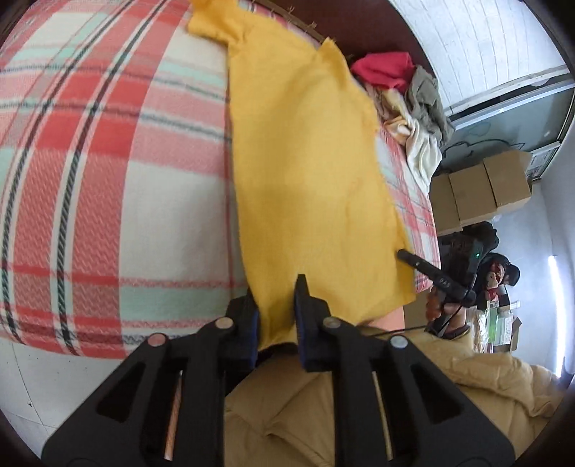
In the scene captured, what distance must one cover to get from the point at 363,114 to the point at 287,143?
0.256 m

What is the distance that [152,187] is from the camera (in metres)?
0.139

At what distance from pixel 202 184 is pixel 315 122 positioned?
0.155 m

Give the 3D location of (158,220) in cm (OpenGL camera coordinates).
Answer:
(-8.5, 0.6, -13.7)

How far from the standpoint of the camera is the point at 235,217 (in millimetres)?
176

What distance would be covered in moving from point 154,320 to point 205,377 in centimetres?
8.5

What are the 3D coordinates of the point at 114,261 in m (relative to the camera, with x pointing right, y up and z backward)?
(-0.106, -0.020, -0.111)

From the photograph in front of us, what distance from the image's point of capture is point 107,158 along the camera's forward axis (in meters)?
0.119

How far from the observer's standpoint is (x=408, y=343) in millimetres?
64

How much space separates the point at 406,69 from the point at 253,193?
23.20 inches

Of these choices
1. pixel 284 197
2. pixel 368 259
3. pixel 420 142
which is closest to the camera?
pixel 284 197

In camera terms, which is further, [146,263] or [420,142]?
[420,142]

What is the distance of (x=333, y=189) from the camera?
0.236 m

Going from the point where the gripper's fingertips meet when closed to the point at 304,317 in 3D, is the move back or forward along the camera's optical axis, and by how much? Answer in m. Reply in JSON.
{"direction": "back", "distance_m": 0.042}

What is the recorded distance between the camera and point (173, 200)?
5.78 inches

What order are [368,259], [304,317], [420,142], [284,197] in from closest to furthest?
[304,317] → [284,197] → [368,259] → [420,142]

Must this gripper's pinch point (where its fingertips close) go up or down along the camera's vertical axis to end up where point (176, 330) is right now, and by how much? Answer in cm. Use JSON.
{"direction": "down", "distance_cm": 3.2}

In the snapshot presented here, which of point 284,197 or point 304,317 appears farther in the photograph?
point 284,197

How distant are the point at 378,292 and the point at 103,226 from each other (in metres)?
0.310

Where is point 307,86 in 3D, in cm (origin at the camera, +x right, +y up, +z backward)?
(3.7, 19.3, -25.4)

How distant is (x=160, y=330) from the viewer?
117 mm

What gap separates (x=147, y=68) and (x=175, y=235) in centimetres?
17.4

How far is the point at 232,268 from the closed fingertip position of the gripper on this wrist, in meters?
0.049

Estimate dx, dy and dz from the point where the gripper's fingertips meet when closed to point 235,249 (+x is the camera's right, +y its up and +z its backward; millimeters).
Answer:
(-35, 19, -38)

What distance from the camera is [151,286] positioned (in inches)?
4.81

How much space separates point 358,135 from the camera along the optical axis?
1.048 ft

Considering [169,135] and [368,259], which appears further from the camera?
[368,259]
